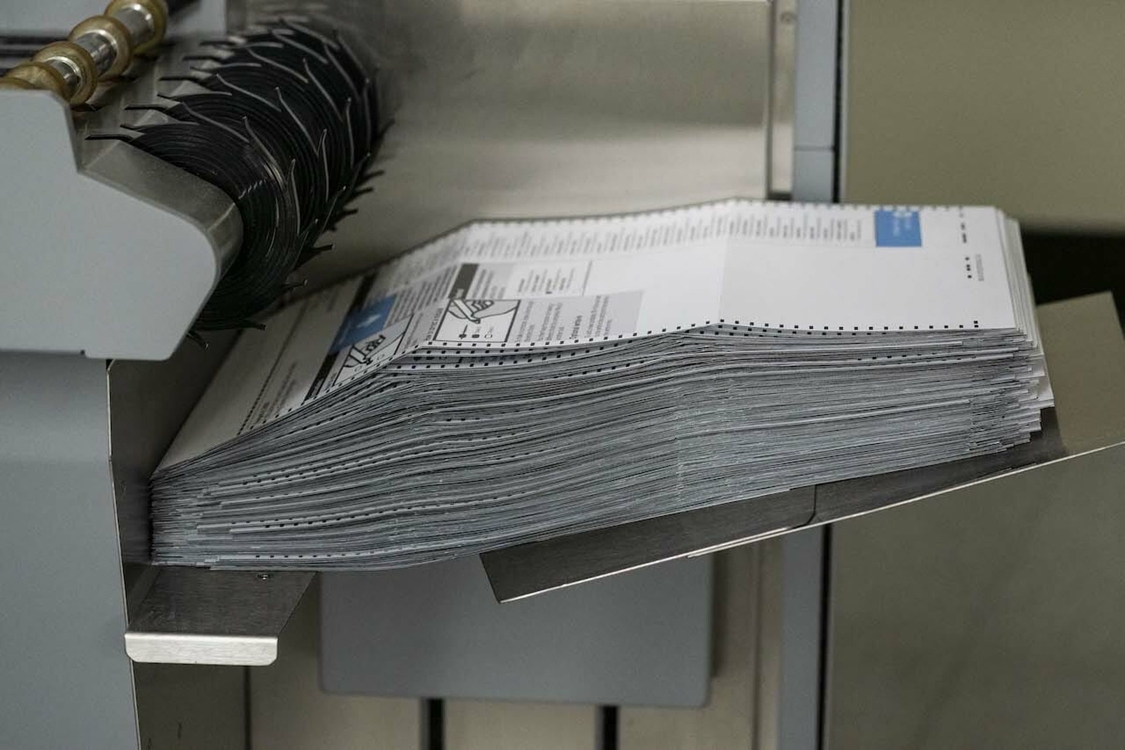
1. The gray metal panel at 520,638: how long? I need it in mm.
approx. 216 millimeters
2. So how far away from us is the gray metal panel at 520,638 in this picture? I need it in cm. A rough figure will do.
approx. 103 centimeters
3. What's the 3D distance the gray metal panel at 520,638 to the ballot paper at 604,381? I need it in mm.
approx. 298 millimeters
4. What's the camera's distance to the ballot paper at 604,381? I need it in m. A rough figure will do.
approx. 0.77 meters
